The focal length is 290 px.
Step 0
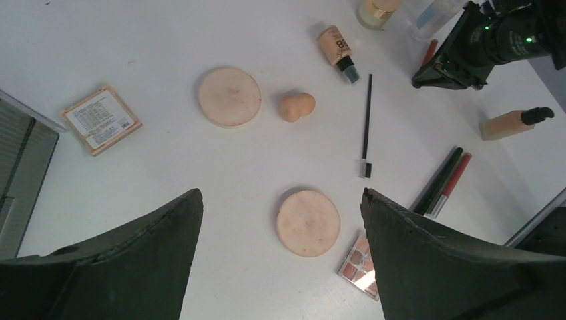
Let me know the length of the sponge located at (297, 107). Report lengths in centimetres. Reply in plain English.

Estimated 5.4 cm.

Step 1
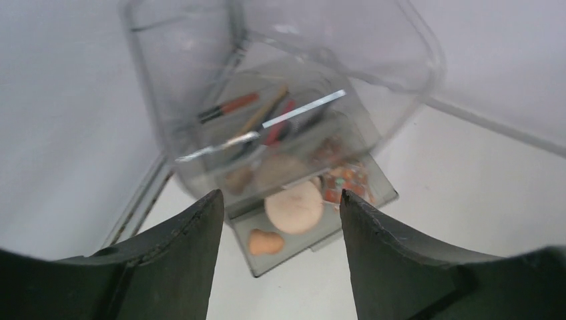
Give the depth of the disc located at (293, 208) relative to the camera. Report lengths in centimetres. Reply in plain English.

The camera is 44.1 cm from the disc located at (293, 208).

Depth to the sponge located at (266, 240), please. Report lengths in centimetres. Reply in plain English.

About 41.4 cm.

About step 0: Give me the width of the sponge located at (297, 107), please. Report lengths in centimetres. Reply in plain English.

Probably around 3.6 cm.

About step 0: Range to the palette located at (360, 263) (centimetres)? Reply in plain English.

It's 39.8 cm away.

